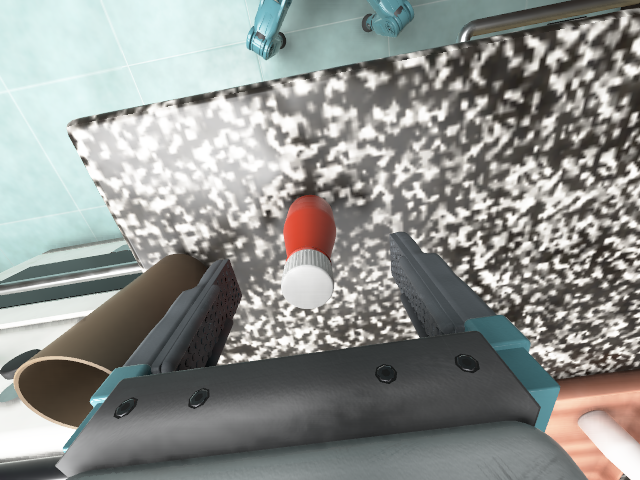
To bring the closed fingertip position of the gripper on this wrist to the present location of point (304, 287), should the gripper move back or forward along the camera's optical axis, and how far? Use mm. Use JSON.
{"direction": "back", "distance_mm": 42}

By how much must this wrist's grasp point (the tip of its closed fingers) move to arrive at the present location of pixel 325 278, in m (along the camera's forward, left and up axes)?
(-0.044, -0.007, -0.001)

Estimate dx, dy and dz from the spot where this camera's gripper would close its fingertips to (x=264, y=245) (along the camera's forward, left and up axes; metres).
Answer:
(0.059, 0.042, 0.011)

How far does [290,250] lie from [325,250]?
0.73 inches

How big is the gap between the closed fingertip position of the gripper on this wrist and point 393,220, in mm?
89

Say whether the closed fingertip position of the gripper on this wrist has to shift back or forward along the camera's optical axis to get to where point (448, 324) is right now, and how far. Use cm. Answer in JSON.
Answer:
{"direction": "back", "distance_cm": 7.4}

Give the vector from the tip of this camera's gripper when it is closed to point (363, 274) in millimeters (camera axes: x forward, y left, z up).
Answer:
(73, -44, -15)

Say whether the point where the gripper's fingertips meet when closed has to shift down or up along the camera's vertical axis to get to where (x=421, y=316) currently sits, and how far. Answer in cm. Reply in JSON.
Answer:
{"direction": "down", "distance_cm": 1.7}

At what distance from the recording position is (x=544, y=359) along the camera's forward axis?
27.6cm

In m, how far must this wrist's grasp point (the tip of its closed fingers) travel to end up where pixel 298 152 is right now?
0.085

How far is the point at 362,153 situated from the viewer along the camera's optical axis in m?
0.183

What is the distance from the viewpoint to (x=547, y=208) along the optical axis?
203 mm

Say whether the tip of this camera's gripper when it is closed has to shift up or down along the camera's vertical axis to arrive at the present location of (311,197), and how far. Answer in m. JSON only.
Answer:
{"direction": "up", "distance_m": 0.047}

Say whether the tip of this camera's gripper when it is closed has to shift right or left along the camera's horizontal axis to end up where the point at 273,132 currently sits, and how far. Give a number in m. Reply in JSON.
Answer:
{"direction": "left", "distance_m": 0.028}

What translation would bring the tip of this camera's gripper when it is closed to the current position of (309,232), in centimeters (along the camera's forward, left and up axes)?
(-1.6, 0.1, 2.0)

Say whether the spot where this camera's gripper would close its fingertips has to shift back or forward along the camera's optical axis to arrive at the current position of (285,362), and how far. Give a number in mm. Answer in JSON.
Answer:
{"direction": "back", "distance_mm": 90}

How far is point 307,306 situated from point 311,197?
0.093 m

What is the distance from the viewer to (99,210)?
109.6 cm

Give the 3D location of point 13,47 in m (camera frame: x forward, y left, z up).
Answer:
(0.854, 1.050, 0.659)
